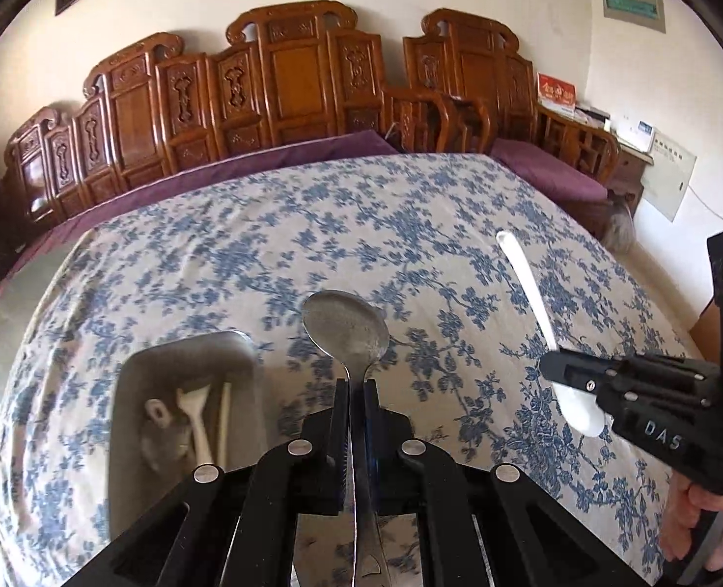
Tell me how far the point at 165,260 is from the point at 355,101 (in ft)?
3.393

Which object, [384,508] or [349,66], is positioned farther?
[349,66]

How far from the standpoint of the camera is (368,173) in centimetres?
53.5

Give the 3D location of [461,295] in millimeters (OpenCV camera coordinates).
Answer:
(104, 1, 302)

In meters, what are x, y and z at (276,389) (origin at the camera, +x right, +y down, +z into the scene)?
(-0.069, 0.077, 0.229)

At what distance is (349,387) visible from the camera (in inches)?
4.69

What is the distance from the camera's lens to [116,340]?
0.857ft

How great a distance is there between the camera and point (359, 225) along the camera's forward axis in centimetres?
39.8

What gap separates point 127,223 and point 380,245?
0.523m

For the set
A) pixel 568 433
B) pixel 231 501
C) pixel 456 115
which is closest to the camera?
pixel 231 501

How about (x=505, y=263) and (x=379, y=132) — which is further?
(x=379, y=132)

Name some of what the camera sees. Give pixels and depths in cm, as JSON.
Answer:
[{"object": "metal spoon", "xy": [346, 326], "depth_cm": 15.1}, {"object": "blue-flowered tablecloth", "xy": [406, 235], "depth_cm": 38.0}, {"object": "grey utensil tray", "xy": [126, 446], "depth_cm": 15.0}]

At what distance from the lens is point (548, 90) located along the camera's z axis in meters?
1.097

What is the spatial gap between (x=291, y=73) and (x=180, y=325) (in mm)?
1119

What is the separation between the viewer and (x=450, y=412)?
0.212 metres

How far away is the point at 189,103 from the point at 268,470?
1.329m

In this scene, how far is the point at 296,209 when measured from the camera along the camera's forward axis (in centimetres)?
43.7

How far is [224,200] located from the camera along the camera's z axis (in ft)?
1.592
